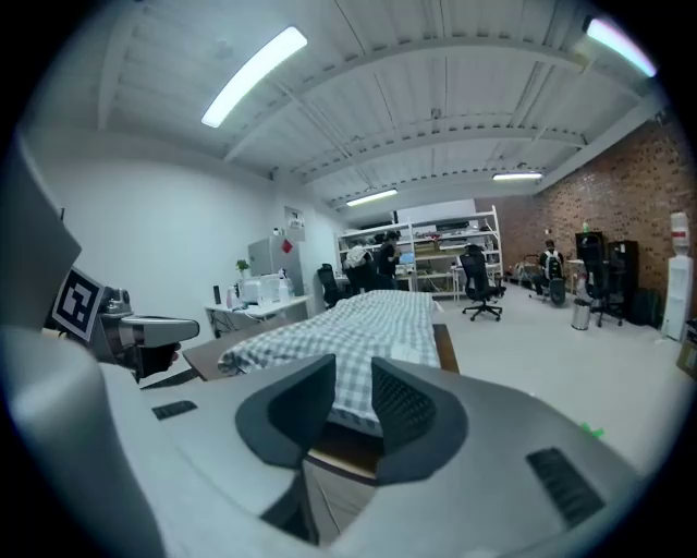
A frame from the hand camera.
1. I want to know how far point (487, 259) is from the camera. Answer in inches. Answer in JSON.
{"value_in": 119}
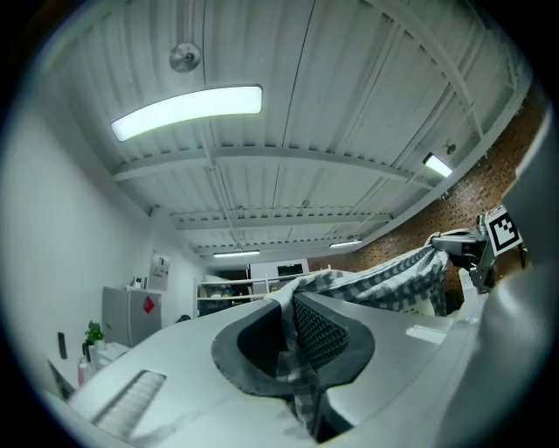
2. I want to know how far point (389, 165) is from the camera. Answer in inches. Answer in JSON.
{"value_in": 63}
